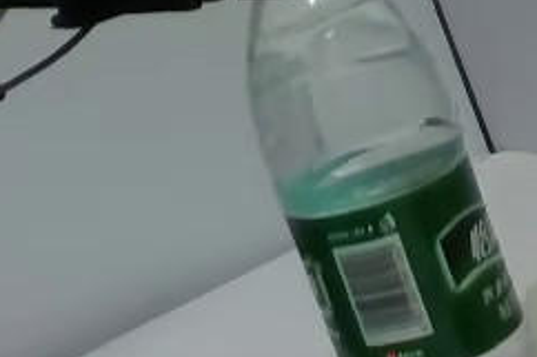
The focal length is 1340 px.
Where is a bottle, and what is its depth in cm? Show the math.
Position in the image: (351, 105)
Edge pixels: (279, 201), (463, 135)
Span in the image = √((463 - 279)² + (201 - 135)²) = 195 px
True span ≈ 6.3 cm
Depth = focal length · true span / span in the image = 1340 · 6.3 / 195 = 43.3 cm
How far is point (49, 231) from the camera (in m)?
0.931
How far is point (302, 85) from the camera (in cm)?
42.8
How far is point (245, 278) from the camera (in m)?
0.941
